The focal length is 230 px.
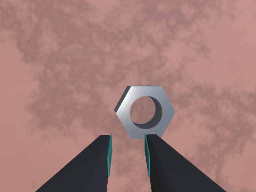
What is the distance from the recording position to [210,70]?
19.4cm

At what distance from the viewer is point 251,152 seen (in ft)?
0.670

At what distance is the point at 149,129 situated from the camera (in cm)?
16.9

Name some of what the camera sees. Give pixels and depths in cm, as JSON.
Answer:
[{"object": "nut", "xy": [159, 116], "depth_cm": 17.6}]

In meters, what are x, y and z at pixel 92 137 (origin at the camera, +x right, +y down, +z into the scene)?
(-0.028, 0.033, 0.184)

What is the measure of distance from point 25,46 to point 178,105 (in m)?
0.129

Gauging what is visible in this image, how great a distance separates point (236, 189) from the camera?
205 mm

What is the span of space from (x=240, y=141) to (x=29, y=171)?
0.582 feet

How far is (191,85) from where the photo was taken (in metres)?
0.193

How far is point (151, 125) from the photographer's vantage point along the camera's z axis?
0.174 metres

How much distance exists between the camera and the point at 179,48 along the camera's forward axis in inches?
7.45

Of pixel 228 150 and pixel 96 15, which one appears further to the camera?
pixel 228 150

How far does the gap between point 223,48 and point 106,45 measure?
99 mm

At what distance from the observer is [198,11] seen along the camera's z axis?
0.622 ft

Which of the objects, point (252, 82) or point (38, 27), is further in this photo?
point (252, 82)

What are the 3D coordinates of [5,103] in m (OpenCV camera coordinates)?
(-0.092, 0.006, 0.174)

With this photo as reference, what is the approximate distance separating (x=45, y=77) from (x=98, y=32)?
5.4 centimetres
